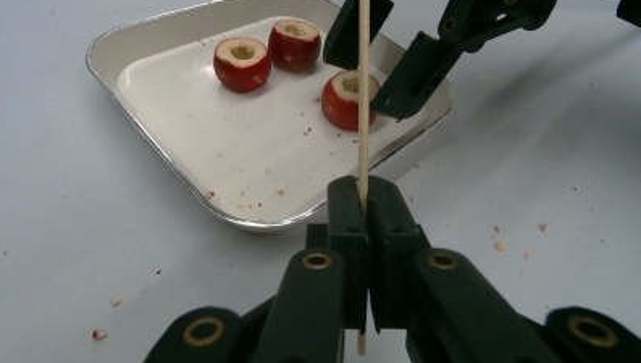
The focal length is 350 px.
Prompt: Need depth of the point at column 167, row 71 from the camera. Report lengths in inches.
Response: 8 inches

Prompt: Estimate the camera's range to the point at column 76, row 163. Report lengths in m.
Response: 0.15 metres

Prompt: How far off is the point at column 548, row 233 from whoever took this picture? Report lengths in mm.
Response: 165 millimetres

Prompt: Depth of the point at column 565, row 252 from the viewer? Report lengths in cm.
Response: 16 centimetres

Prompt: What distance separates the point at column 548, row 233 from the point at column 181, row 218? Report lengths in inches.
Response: 7 inches

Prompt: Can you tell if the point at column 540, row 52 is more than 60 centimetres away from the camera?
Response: no

